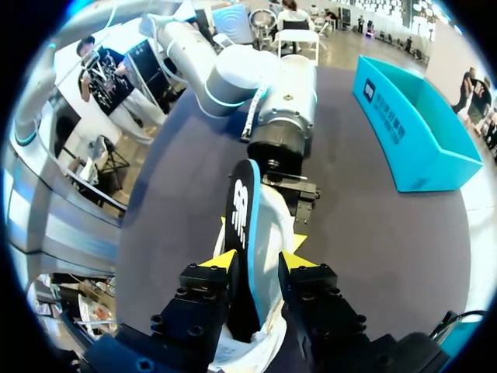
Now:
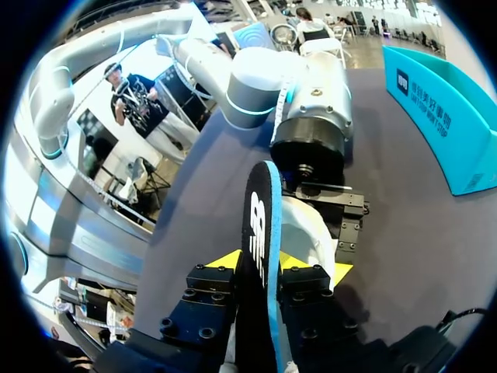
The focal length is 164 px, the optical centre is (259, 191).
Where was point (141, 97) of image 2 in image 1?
[109, 72]
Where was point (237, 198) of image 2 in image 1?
[208, 181]
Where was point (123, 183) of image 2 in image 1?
[83, 164]
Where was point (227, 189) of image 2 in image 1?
[198, 171]
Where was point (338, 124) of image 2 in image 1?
[302, 126]
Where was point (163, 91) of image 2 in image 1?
[131, 66]
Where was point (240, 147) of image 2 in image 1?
[210, 132]
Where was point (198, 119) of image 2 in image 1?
[161, 96]
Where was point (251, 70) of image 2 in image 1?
[234, 68]
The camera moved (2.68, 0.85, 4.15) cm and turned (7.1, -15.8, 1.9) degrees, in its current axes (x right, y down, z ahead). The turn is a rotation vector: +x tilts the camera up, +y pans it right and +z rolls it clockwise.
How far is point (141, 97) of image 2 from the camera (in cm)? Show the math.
Match in image 1: (109, 72)
Lens distortion: too large to triangulate
Estimated depth ≈ 110.3 cm
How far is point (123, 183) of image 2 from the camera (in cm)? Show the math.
Match in image 1: (83, 164)
Lens distortion: too large to triangulate
Estimated depth ≈ 180.9 cm
